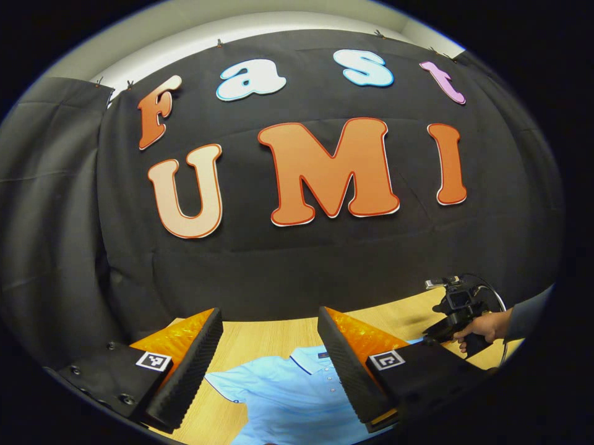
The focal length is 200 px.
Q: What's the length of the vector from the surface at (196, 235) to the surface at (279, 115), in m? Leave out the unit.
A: 0.496
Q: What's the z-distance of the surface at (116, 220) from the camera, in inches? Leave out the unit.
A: 21.2
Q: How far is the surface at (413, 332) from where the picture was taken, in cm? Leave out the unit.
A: 42.3
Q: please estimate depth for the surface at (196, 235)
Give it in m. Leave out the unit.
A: 0.561
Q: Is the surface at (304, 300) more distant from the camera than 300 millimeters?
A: Yes
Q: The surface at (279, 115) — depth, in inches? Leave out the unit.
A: 20.0
